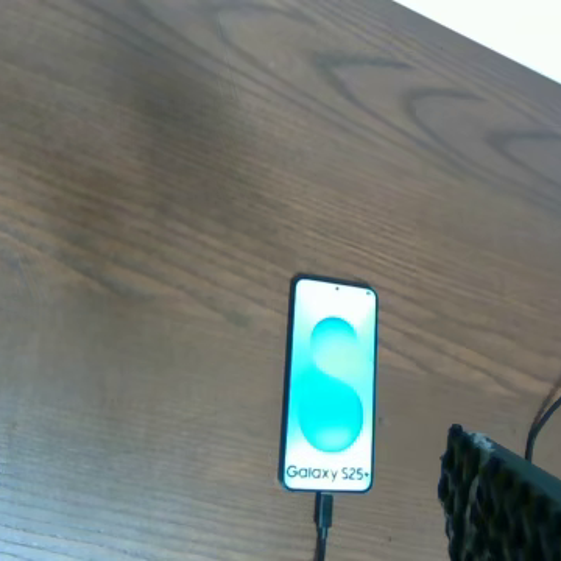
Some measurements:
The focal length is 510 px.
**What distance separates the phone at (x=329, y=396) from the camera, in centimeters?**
38

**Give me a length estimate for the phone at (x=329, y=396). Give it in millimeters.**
158

